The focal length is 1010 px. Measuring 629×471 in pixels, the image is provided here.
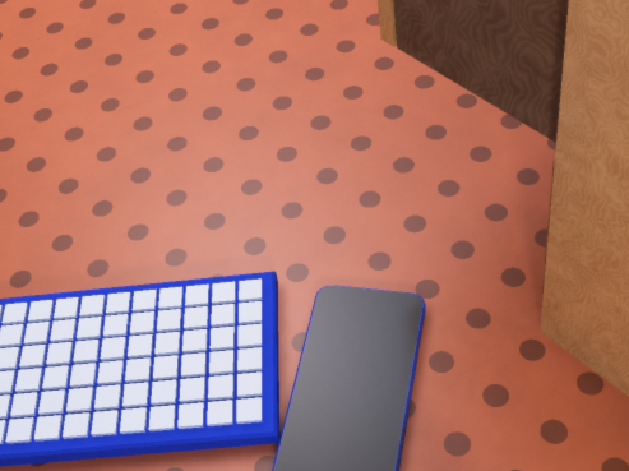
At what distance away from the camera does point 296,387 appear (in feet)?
2.17

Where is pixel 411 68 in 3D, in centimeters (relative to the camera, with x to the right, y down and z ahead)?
(8.2, -14.2, 85.3)

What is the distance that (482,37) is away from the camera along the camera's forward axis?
558 millimetres

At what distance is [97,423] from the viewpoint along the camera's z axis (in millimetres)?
653

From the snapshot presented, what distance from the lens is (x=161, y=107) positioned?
2.822ft

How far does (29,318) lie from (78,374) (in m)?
0.07

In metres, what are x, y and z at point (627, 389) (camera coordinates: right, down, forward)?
(0.195, 0.096, 0.635)

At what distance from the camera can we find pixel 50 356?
0.69 meters

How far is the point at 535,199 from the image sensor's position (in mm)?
747

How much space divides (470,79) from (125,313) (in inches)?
11.53

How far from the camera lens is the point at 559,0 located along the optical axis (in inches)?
19.42

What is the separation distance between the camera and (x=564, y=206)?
1.857ft
